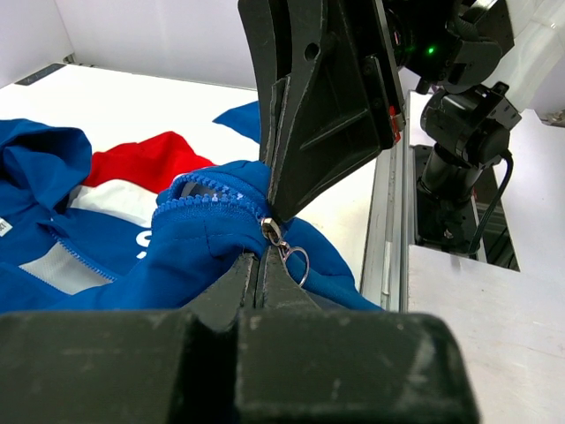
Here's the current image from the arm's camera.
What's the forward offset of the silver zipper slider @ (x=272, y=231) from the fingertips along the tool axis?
Roughly 8 millimetres
